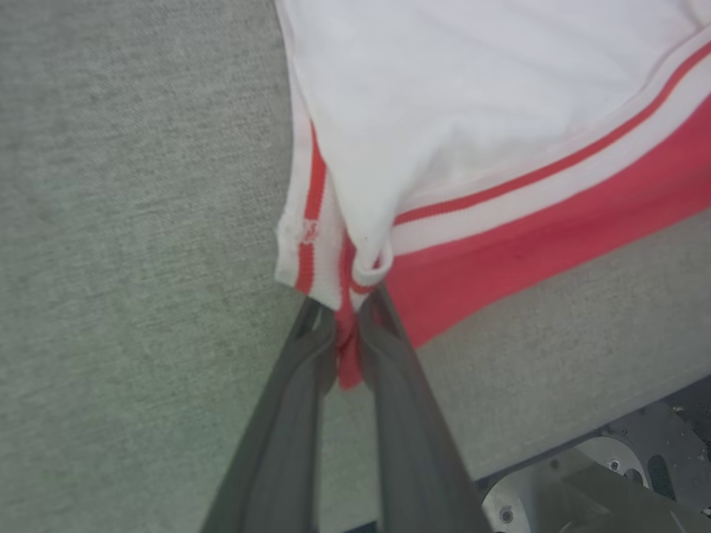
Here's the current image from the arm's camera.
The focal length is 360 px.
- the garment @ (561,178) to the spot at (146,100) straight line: 138 mm
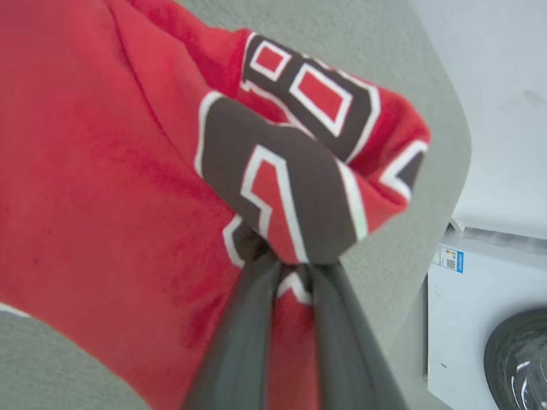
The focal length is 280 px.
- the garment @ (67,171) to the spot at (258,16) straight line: 149 mm
